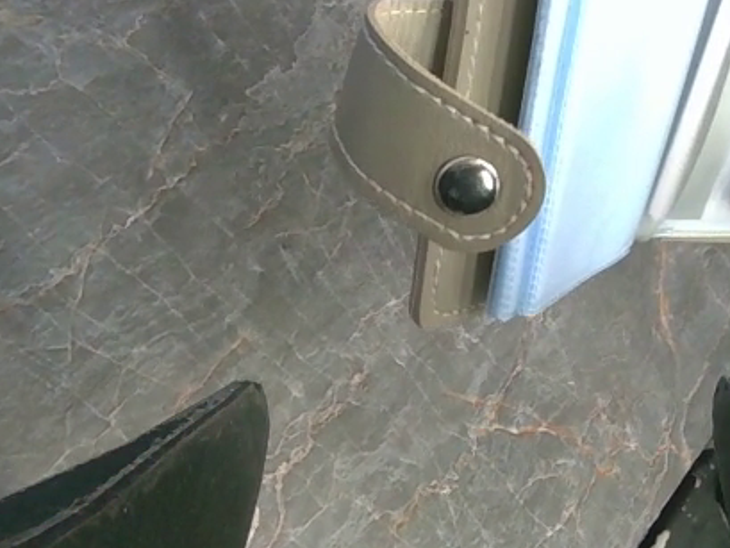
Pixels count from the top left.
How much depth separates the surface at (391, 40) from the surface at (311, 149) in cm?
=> approximately 17.1 centimetres
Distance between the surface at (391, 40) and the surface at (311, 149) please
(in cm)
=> approximately 17.3 centimetres
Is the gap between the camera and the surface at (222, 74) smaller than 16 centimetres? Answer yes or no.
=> no
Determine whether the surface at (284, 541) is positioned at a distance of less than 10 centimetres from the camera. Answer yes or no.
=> no
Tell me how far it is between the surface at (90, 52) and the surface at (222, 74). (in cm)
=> approximately 4.3 centimetres
